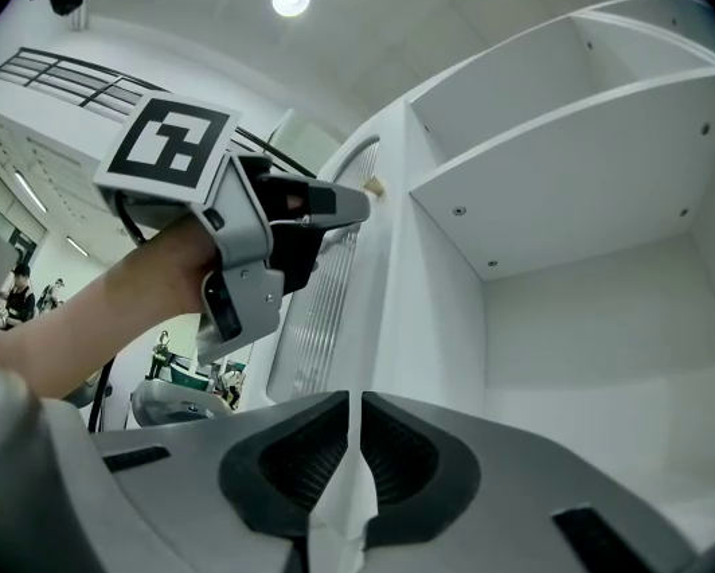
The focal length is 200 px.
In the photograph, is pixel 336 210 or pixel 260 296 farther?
pixel 336 210

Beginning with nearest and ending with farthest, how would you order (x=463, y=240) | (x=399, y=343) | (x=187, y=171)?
(x=187, y=171) → (x=399, y=343) → (x=463, y=240)

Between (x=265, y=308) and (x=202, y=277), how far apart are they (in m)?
0.045

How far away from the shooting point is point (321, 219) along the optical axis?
0.142 m

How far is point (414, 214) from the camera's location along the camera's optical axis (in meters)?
0.209

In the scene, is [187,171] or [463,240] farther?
[463,240]

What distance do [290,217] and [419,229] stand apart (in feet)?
0.446

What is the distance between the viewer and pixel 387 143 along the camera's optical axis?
291 mm

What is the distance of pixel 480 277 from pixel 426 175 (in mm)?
214

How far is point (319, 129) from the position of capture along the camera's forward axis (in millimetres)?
2916

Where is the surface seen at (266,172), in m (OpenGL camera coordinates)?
(-0.056, 0.072, -0.113)

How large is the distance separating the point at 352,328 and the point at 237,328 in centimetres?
9.4

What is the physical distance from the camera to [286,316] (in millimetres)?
340

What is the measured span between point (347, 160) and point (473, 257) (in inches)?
14.46

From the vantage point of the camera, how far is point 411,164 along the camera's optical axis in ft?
0.784

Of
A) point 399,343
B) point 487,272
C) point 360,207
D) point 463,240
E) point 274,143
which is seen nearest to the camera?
point 399,343

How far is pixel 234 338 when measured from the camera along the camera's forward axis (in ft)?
0.364

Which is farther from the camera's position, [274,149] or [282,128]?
[282,128]

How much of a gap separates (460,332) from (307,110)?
3.886 meters

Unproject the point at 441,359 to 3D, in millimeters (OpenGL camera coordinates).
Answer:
(84, -72, -187)

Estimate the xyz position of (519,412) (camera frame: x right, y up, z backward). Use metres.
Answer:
(0.233, -0.176, -0.216)

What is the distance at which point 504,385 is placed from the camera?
249 mm

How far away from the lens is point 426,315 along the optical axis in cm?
18.3
